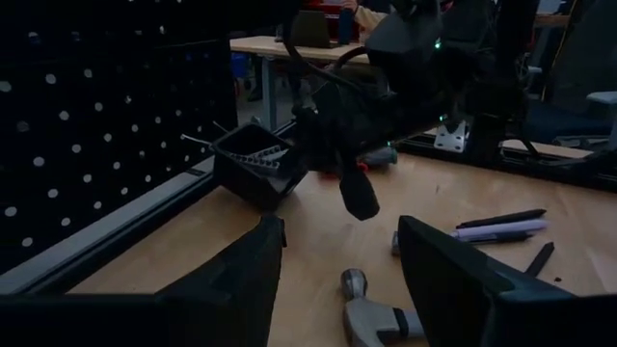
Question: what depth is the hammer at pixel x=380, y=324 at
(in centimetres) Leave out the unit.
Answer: 25.2

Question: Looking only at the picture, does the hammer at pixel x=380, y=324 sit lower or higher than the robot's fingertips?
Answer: lower

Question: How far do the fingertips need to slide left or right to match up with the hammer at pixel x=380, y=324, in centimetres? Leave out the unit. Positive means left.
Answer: -4.6

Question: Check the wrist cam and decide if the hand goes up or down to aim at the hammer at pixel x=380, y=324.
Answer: down

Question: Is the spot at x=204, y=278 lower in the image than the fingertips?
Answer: yes

